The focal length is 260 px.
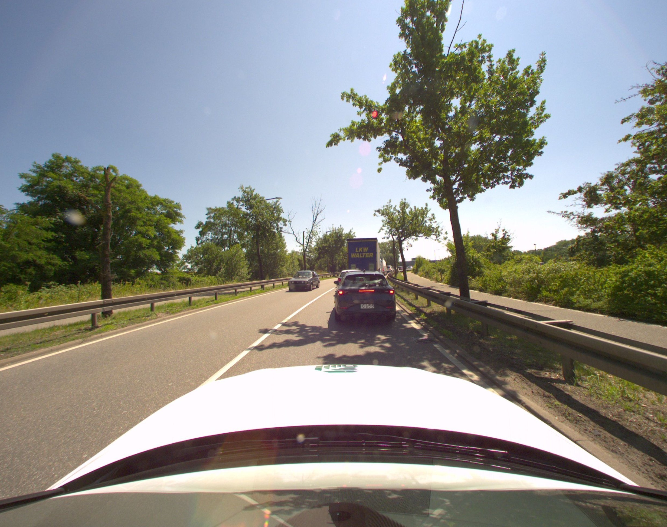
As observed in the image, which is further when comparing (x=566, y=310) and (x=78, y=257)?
(x=78, y=257)

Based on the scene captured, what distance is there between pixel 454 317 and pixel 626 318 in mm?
3498

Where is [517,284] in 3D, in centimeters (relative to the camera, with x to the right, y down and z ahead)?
(741, 85, 1062)

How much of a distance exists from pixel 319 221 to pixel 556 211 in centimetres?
2201

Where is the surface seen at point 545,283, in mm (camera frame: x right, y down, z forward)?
(7623, 725, 9485)

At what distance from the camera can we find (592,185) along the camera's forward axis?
12.5m

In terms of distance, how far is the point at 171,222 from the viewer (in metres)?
27.0

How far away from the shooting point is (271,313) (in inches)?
356

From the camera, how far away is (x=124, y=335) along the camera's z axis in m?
6.20

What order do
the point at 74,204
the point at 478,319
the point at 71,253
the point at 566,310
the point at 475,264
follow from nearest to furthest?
the point at 478,319
the point at 566,310
the point at 475,264
the point at 71,253
the point at 74,204

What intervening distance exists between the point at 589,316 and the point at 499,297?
4.08 metres

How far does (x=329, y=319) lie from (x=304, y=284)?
10.4 m

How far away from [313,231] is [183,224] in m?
14.4

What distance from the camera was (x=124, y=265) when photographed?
23241 millimetres

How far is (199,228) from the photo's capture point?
43.4 m

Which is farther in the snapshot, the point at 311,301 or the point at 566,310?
the point at 311,301

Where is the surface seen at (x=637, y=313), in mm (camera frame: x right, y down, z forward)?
(6696, 1091, 5811)

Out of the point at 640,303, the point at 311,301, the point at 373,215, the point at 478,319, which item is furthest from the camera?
the point at 373,215

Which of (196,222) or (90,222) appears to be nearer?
(90,222)

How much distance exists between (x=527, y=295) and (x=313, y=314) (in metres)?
7.77

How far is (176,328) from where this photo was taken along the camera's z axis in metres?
6.79

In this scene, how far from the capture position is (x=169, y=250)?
25.5m

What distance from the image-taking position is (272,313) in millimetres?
9212
